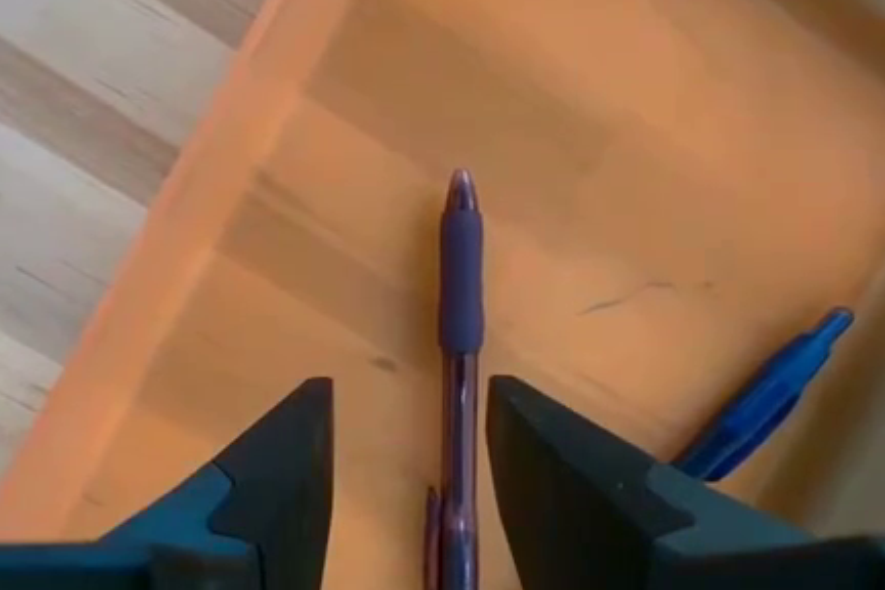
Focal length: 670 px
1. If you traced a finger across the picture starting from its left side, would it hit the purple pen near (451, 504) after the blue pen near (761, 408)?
no
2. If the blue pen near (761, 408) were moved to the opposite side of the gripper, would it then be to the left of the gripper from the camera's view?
yes
